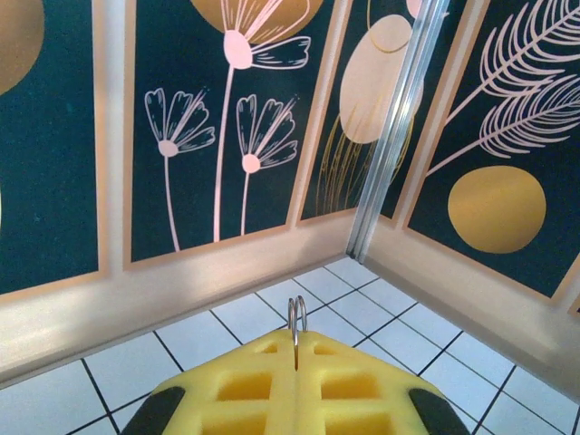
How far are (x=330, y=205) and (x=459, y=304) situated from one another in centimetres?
36.0

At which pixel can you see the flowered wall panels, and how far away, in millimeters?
[227, 136], 526 millimeters

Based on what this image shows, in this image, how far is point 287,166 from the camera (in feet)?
2.126

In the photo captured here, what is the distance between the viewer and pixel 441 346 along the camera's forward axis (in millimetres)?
651

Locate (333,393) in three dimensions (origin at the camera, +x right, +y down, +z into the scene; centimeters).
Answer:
(0.9, 3.6, 7.4)

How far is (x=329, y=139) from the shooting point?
69.9 centimetres

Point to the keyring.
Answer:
(294, 315)

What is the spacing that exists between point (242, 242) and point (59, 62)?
15.18 inches

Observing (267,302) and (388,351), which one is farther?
(267,302)

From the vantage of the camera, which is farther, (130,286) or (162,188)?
(130,286)

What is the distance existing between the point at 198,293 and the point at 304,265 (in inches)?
11.06

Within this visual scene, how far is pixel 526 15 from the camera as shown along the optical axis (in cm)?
62.2

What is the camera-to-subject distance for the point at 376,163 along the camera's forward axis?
0.848 meters

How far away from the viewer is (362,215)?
0.902m

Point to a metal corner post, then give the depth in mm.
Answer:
(399, 127), 806 mm

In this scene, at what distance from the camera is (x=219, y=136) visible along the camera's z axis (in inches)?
20.37

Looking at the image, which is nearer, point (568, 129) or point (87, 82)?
point (87, 82)

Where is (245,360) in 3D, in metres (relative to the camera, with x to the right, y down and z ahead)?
(-0.009, 0.029, 0.074)

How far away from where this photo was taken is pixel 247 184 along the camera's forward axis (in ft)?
1.961

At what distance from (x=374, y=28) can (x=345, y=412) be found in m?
0.716
